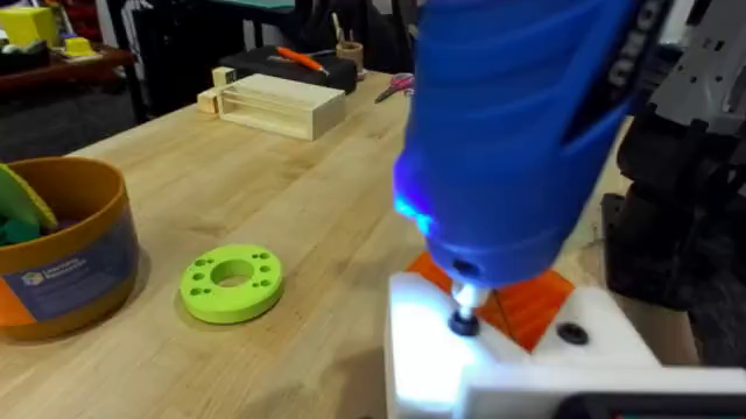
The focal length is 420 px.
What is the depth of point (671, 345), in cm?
36.4
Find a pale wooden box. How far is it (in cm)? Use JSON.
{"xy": [280, 105], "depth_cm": 67.8}
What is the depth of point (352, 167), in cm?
60.7
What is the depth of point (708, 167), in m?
0.361
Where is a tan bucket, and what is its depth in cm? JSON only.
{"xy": [70, 262], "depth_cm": 30.3}
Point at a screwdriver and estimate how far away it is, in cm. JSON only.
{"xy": [513, 128], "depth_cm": 9.4}
